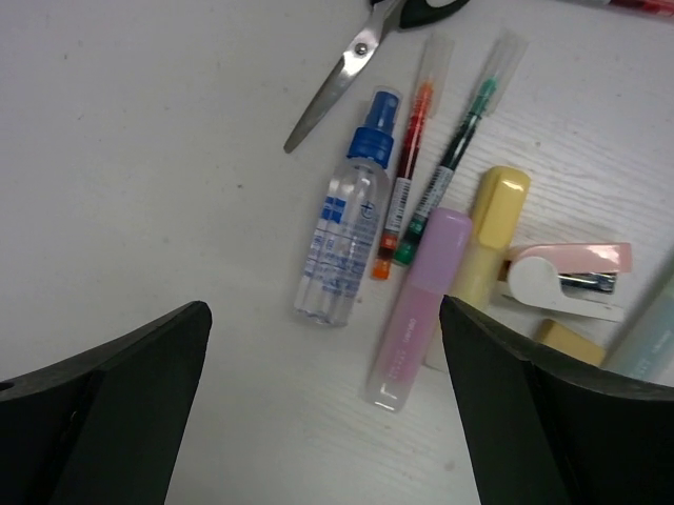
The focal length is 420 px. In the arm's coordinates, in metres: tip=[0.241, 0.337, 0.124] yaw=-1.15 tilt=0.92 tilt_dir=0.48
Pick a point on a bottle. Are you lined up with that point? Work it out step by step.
Bottle: pixel (342, 241)
Where the gripper would land if lowered straight down: (341, 296)
Offset right in the image ≈ 0.002 m
Offset up in the image ≈ 0.029 m
Image right, in the arm's axes = (cos(yaw), sin(yaw)) = (cos(-1.15), sin(-1.15)) = (0.408, -0.913)
Image up, in the arm's axes = (-sin(yaw), cos(yaw)) = (0.913, 0.408)
Move = offset right × image right + offset up × image up = 0.002 × (0.408, -0.913) + 0.029 × (0.913, 0.408) = (0.027, 0.010) m
Goal = tip + move = (0.241, 0.337) + (0.027, 0.010) = (0.268, 0.347) m
Distance to move = √(0.027² + 0.010²) = 0.029 m
Lined up (within 0.02 m)? 0.029 ≥ 0.02, so no
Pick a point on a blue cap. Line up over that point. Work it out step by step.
Blue cap: pixel (373, 141)
Where the gripper would land if lowered straight down: (341, 296)
Offset right in the image ≈ 0.018 m
Offset up in the image ≈ 0.080 m
Image right, in the arm's axes = (cos(yaw), sin(yaw)) = (cos(-1.15), sin(-1.15)) = (0.408, -0.913)
Image up, in the arm's axes = (-sin(yaw), cos(yaw)) = (0.913, 0.408)
Move = offset right × image right + offset up × image up = 0.018 × (0.408, -0.913) + 0.080 × (0.913, 0.408) = (0.080, 0.016) m
Goal = tip + move = (0.241, 0.337) + (0.080, 0.016) = (0.321, 0.353) m
Distance to move = √(0.080² + 0.016²) = 0.082 m
Lined up to begin with (within 0.02 m)? 0.082 ≥ 0.02, so no
